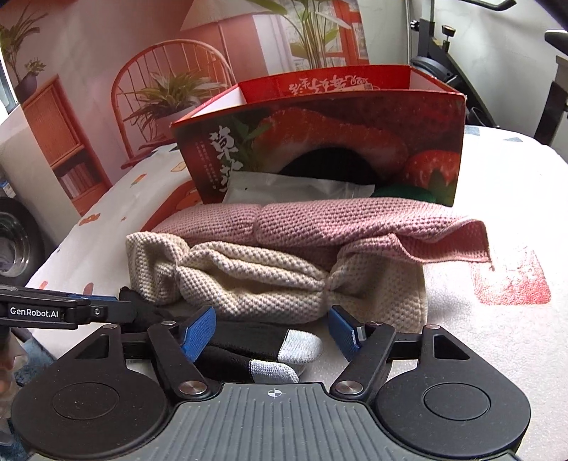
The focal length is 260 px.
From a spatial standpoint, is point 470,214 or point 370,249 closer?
point 370,249

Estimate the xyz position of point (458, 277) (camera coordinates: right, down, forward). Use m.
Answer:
(0.161, 0.025, 0.187)

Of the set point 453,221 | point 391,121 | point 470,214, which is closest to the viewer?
point 453,221

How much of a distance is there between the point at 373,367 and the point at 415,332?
4.57 inches

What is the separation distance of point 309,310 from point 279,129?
16.8cm

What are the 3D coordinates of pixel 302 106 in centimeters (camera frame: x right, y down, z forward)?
(2.8, -12.8, 21.6)

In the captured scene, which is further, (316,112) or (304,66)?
(304,66)

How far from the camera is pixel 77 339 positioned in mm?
235

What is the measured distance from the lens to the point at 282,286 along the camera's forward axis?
0.644 ft

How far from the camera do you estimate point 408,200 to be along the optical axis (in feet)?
0.620

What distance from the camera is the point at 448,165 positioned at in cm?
21.0

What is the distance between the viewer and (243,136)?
0.253 meters

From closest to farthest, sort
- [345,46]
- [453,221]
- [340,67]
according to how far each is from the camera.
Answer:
[453,221]
[340,67]
[345,46]

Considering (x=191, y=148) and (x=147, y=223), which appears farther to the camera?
(x=147, y=223)

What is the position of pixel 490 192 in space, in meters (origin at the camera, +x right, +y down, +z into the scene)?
(0.278, -0.071, 0.247)

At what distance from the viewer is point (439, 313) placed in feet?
0.560

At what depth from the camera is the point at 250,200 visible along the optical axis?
0.902ft

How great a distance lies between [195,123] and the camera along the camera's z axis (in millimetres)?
253

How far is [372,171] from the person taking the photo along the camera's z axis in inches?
9.30

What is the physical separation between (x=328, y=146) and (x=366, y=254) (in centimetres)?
12.0

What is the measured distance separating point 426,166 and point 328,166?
0.100 meters

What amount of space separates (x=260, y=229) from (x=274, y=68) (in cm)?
76.8

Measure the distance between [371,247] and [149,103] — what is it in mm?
851
